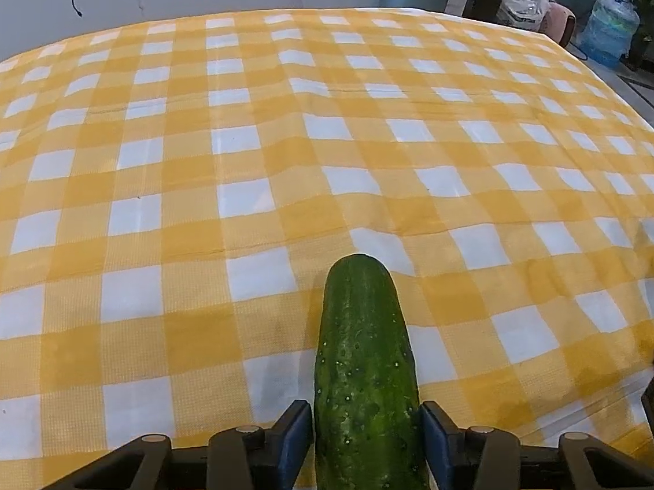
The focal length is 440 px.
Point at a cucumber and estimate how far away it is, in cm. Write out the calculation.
Location: (367, 385)
Endpoints: (313, 398), (418, 390)
Span in pixels = sqrt((418 - 313)**2 + (398 - 390)**2) = 105 px
Actual span ~ 3.5 cm
Distance = focal length * actual span / span in pixels = 440 * 3.5 / 105 = 14.7 cm
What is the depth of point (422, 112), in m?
0.31
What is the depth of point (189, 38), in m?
0.33
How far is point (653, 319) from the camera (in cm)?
23.9
